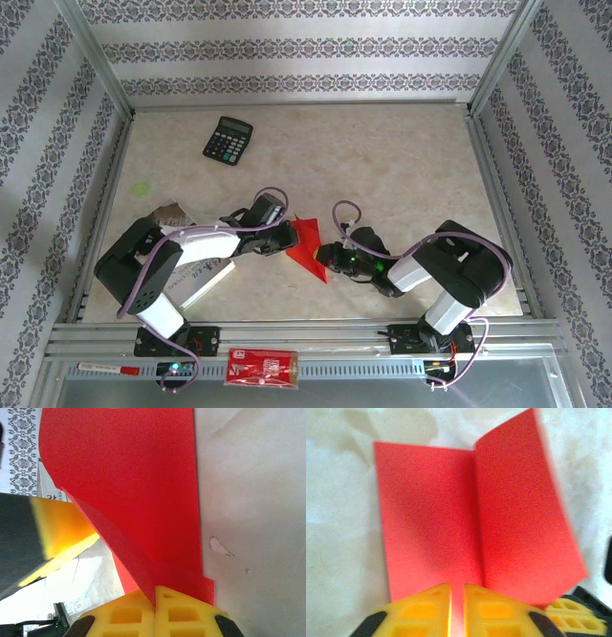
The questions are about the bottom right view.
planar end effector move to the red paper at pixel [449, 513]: 0.4 cm left; 3.2 cm up
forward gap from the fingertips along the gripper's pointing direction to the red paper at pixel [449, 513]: 2.6 cm
